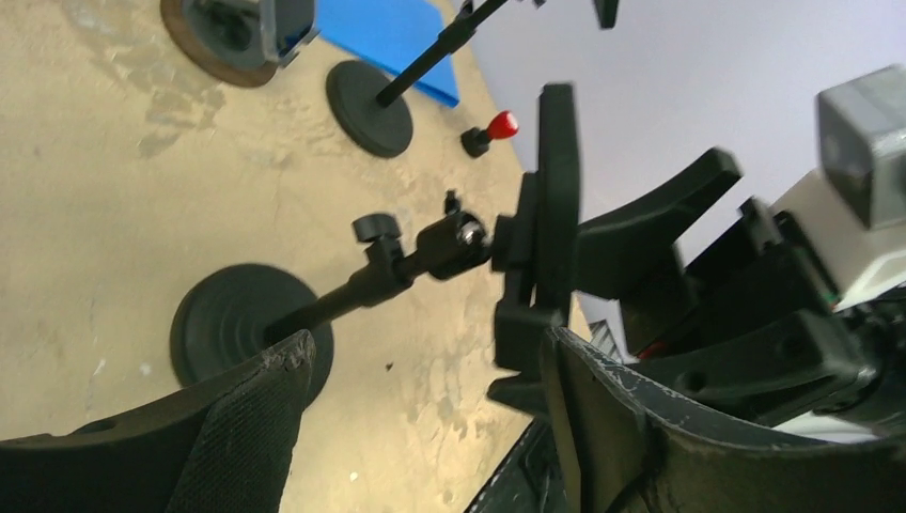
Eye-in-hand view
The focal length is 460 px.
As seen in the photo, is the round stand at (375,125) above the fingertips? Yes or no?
Yes.
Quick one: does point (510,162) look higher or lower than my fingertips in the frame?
Higher.
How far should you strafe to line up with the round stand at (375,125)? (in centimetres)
Left by 8.0cm.
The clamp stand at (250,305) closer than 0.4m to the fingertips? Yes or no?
Yes.
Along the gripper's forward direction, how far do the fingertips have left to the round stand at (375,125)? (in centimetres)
34.5cm.
